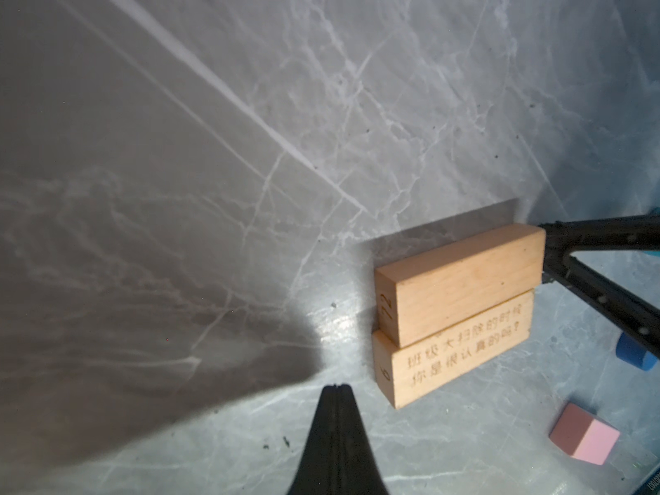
Question: Depth estimate for the spot at [650, 272], please. Answer in m.
Answer: 0.195

Question: which of the spot at [225, 349] and the spot at [382, 405] does the camera see from farther away
Answer: spot at [382, 405]

Question: Of the spot at [375, 181] and the spot at [34, 89], which one is farther from the camera?
Answer: spot at [375, 181]

Question: How far is the spot at [128, 153] from me, looking through this camera (m)?
Answer: 0.068

Question: Give the depth of the spot at [352, 250] relative to the camera. Answer in m.
Answer: 0.098

